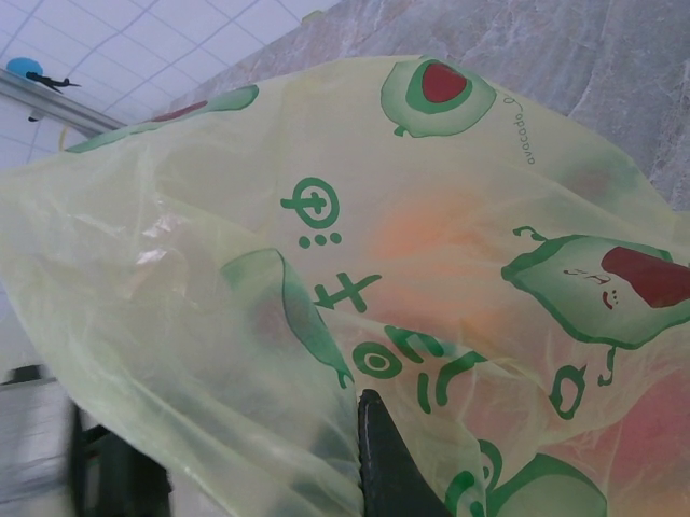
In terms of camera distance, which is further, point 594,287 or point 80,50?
point 80,50

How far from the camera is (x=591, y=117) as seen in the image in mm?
245

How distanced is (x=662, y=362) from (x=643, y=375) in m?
0.010

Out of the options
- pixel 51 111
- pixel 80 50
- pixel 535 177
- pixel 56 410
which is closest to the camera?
pixel 56 410

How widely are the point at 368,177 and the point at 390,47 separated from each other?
210 millimetres

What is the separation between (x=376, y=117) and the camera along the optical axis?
0.701 feet

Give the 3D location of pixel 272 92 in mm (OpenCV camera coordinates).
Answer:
(-37, -81, 204)

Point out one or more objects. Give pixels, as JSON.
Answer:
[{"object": "plastic bag", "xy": [216, 215]}]

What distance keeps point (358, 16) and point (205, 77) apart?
1.020 feet

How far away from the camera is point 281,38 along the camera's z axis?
0.491m

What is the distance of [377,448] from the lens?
7.0 centimetres

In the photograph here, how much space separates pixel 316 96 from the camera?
0.209 meters

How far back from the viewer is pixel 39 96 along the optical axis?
693 mm

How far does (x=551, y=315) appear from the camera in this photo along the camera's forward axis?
0.199 m

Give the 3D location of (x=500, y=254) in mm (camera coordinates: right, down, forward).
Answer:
(77, -2, 214)

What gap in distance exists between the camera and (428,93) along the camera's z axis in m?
0.211

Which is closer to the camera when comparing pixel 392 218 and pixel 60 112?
pixel 392 218

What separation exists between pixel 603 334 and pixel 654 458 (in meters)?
0.055
